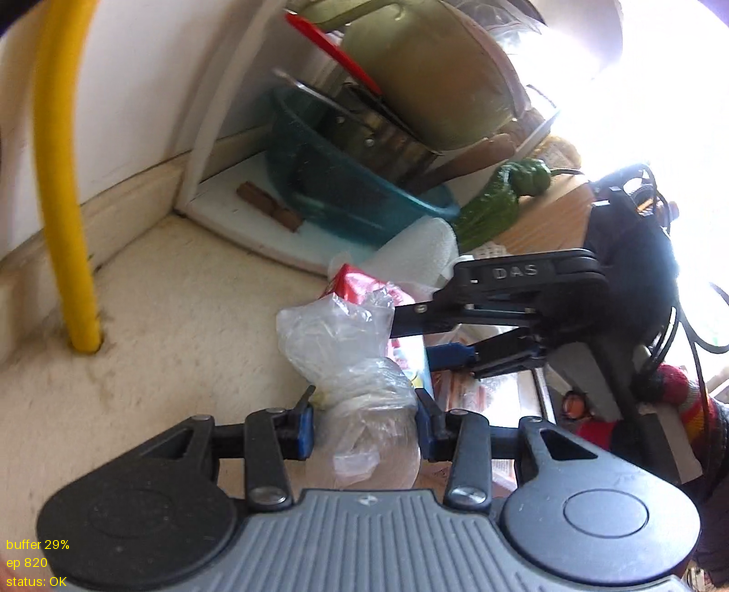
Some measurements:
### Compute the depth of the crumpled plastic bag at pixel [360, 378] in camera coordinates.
Looks like 127 mm.

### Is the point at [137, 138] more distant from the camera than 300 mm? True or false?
False

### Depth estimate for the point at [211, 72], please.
That's 154 mm.

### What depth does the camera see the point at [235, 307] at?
The point at [235, 307] sits about 205 mm away.

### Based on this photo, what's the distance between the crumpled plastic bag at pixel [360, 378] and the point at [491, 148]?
About 333 mm.

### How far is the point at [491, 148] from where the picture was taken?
The point at [491, 148] sits about 336 mm away.

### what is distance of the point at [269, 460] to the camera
About 72 mm.

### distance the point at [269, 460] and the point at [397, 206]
I'd say 230 mm.

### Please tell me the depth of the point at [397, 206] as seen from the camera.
The camera is 262 mm from the point at [397, 206].

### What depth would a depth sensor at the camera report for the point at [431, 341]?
230 mm or so.

